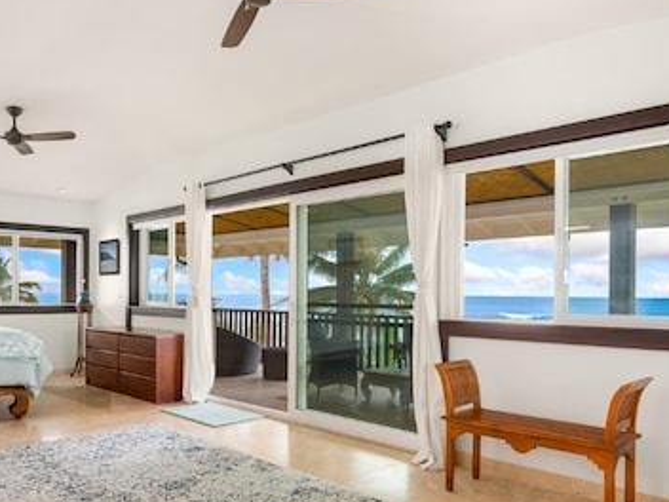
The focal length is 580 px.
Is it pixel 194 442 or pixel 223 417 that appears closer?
pixel 194 442

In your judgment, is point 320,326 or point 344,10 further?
point 320,326

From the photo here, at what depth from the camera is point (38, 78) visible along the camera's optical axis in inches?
164

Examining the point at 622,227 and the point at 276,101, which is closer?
the point at 622,227

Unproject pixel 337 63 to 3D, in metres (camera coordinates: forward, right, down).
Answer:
(4.05, 0.00, -1.26)

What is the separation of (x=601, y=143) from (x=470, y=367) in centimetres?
153

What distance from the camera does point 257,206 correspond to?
19.1ft

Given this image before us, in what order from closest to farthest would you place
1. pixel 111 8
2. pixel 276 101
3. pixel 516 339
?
pixel 111 8
pixel 516 339
pixel 276 101

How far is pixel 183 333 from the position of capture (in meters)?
6.34

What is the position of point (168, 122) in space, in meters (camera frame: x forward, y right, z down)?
(5.29, -1.55, -1.17)

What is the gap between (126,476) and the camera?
3455mm

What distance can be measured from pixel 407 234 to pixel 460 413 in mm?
1457

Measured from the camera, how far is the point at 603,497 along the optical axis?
3250 mm

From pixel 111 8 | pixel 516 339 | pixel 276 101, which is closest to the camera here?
pixel 111 8

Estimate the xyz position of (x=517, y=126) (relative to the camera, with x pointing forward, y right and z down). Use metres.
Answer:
(3.94, 1.15, -0.78)

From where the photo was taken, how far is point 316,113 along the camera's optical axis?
5.06m

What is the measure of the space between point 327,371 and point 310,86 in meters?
2.40

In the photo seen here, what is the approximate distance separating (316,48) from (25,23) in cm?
177

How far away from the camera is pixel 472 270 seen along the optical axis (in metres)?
4.20

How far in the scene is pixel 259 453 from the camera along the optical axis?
4139 mm

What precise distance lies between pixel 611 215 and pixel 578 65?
910 mm

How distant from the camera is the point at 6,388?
4.90 meters

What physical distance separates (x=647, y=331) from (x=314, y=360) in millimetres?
2704
